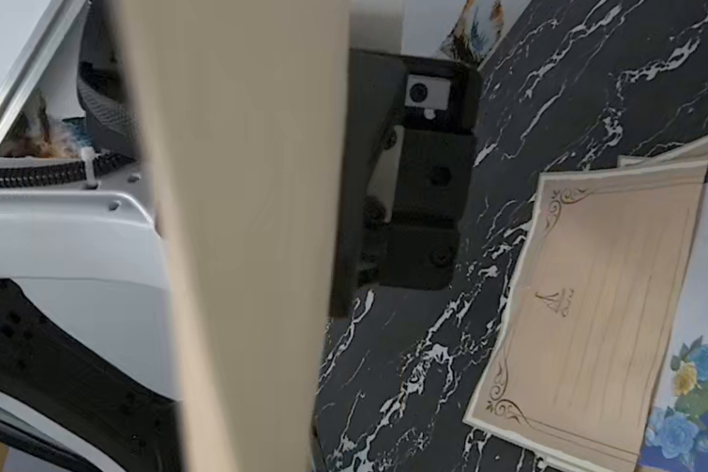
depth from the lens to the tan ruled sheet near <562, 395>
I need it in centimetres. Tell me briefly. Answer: Close to 39.8 centimeters.
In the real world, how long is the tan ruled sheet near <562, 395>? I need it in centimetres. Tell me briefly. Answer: About 18.7 centimeters.
